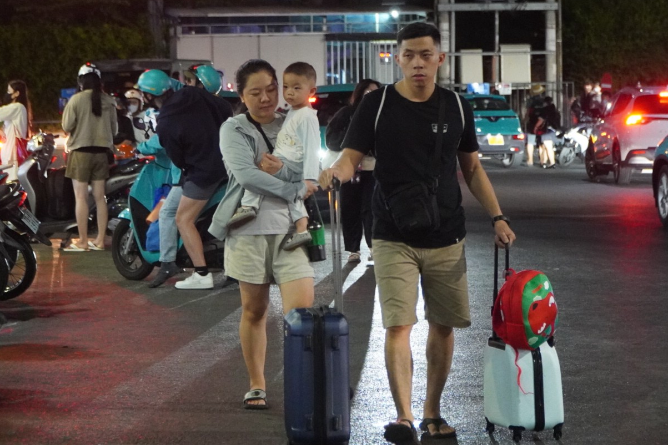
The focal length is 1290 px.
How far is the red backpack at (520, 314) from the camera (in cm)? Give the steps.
Endpoints: (524, 269), (524, 350)
Physical size ~ 36.2 cm
Apparent size = 350 - 269 = 81 px
Depth = focal length * physical size / apparent size = 1290 * 36.2 / 81 = 576.5 cm
